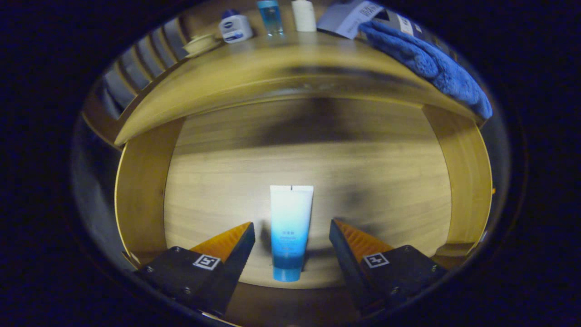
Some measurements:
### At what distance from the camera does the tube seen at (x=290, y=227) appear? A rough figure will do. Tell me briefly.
Approximately 0.13 metres.

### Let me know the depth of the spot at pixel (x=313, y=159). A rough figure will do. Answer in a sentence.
It's roughly 0.18 metres from the lens.

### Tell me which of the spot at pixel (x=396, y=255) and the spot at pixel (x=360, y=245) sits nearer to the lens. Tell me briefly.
Going with the spot at pixel (x=396, y=255).

